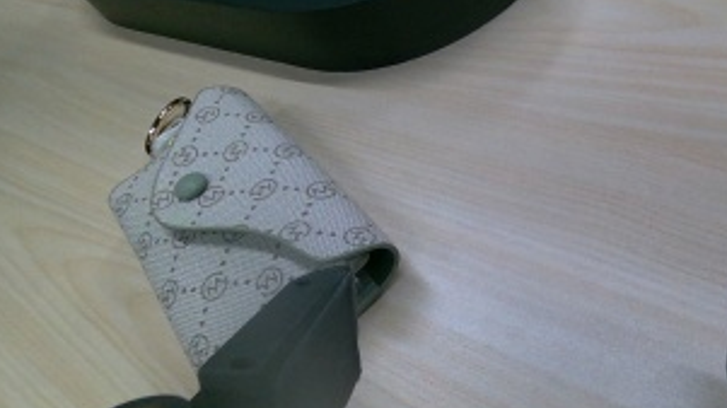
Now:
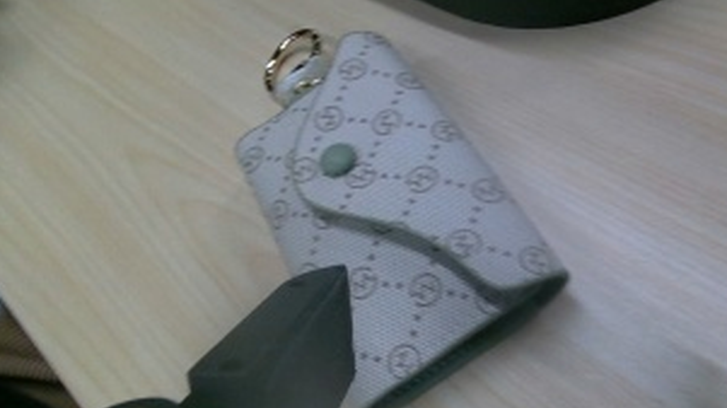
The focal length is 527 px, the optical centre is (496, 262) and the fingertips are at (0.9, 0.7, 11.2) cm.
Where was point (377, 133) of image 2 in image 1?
[227, 161]
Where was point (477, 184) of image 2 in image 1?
[311, 186]
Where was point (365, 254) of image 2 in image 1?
[218, 262]
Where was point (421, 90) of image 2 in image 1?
[268, 123]
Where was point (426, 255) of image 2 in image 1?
[270, 252]
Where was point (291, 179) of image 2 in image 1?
[153, 212]
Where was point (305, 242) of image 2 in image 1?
[166, 263]
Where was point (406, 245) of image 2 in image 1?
[253, 247]
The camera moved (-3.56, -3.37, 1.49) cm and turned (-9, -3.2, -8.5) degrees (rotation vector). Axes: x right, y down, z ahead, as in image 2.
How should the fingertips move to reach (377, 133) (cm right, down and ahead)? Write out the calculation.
Match in image 1: (227, 161)
Lens distortion: small
With the camera's turn undone = (227, 161) rotated by (9, 3.2, 8.5) degrees = (275, 38)
Shift in x = 275 - 377 = -102 px
Pixels from centre = 275 - 496 = -221 px
Depth = (focal length * move right - pixels from centre * move ahead) / shift = (527 * (-3.56) - (-221) * 1.49) / (-102) = (-1876.12 - (-329.29)) / (-102) = -1546.83 / (-102) = 15.2 cm
Right of the camera = (x - centre x) * depth / focal length = (377 - 496) * 15.2 / 527 = -3.4 cm
Down from the camera = (y - centre y) * depth / focal length = (133 - 262) * 15.2 / 527 = -3.7 cm
From the fingertips = (right, down, depth) - fingertips = (-3.4, -3.7, 15.2) - (0.9, 0.7, 11.2) = (-4.3, -4.4, 4.0) cm
Is that point where the fingertips would close? no
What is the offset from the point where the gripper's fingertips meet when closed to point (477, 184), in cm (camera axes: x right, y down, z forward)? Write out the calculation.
Match in image 1: (311, 186)
Lens distortion: small
With the camera's turn undone = (311, 186) rotated by (9, 3.2, 8.5) degrees = (356, 76)
Shift in x = 356 - 477 = -121 px
Pixels from centre = 356 - 496 = -140 px
Depth = (focal length * move right - pixels from centre * move ahead) / shift = (527 * (-3.56) - (-140) * 1.49) / (-121) = (-1876.12 - (-208.6)) / (-121) = -1667.52 / (-121) = 13.8 cm
Right of the camera = (x - centre x) * depth / focal length = (477 - 496) * 13.8 / 527 = -0.5 cm
Down from the camera = (y - centre y) * depth / focal length = (184 - 262) * 13.8 / 527 = -2.0 cm
From the fingertips = (right, down, depth) - fingertips = (-0.5, -2.0, 13.8) - (0.9, 0.7, 11.2) = (-1.4, -2.7, 2.6) cm
Is that point where the fingertips would close? no
